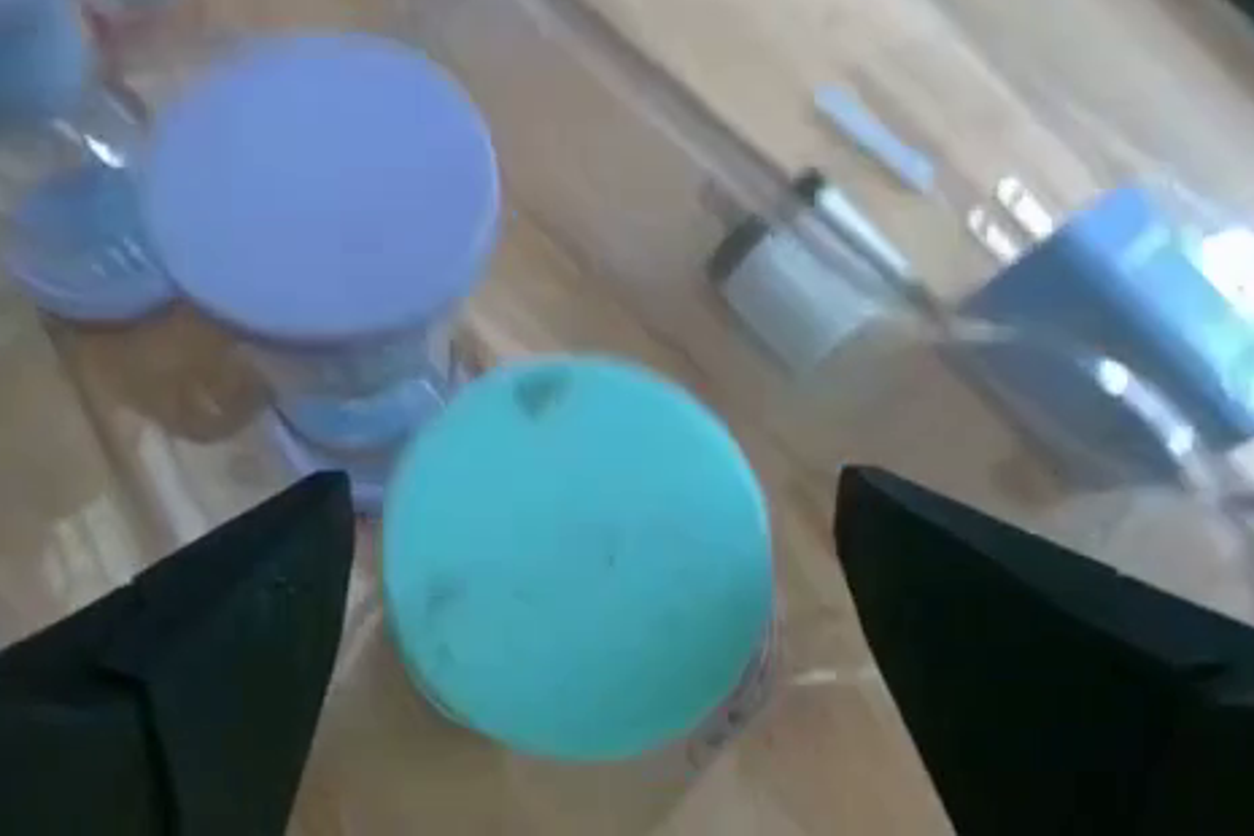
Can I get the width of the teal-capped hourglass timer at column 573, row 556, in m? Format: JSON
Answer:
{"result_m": 0.041}
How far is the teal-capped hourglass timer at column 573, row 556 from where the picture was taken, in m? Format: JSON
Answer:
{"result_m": 0.093}
